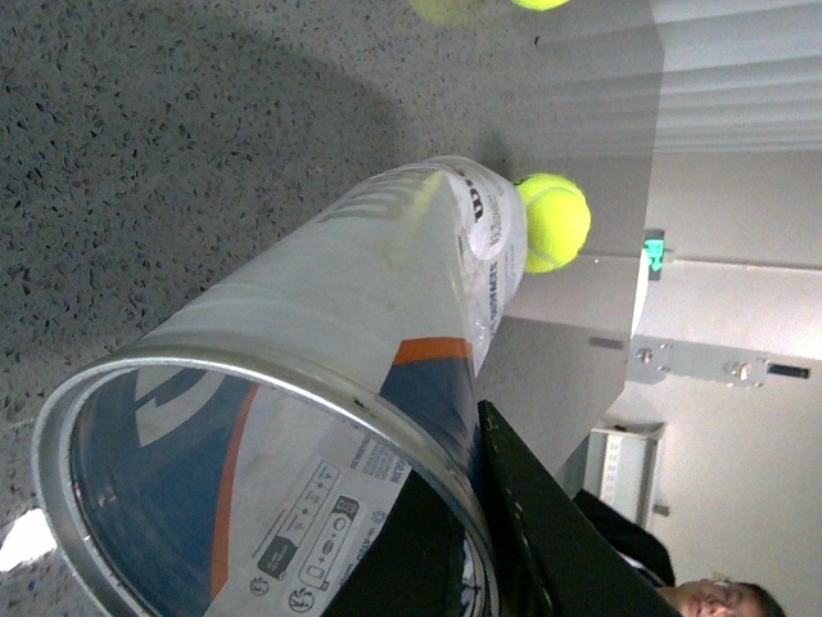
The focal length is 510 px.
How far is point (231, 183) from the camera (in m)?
0.176
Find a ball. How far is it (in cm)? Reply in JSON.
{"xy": [558, 212], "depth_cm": 32.6}
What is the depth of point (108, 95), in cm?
13.7
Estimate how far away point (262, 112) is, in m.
0.184
